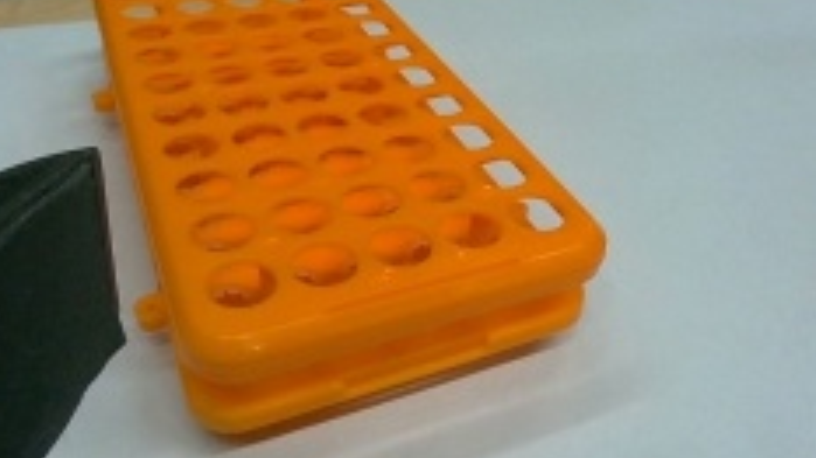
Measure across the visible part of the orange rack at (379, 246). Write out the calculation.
Physical size ≈ 12.4 cm
Edge pixels: (143, 211), (519, 144)
Size in the image = √((519 - 143)² + (211 - 144)²) = 382 px
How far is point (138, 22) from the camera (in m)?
0.32
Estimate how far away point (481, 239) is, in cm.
22.9
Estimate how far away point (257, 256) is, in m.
0.21
